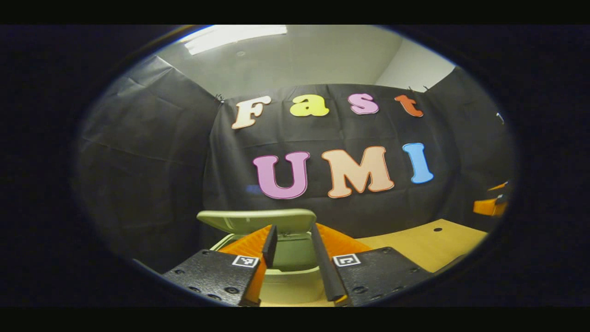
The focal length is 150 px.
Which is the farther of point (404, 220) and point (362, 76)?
point (362, 76)

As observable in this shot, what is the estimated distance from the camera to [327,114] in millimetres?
835

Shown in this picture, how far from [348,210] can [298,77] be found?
1948 millimetres

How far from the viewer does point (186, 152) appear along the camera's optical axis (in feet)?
2.22

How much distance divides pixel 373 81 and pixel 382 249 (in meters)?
2.87

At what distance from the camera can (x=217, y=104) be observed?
1025mm

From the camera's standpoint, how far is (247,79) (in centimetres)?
144.9

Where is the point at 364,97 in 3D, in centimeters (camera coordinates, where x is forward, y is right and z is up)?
(81.8, 48.6, 55.8)

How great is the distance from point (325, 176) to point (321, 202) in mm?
153

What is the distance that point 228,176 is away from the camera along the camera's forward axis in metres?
0.84

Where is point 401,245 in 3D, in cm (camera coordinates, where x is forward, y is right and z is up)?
(50.0, 56.0, -46.4)

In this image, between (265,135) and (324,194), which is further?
(265,135)

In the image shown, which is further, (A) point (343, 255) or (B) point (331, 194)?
(B) point (331, 194)

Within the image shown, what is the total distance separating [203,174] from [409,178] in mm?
1230

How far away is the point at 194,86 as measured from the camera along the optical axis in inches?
27.98

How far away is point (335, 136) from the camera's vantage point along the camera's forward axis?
770mm

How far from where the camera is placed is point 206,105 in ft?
2.85
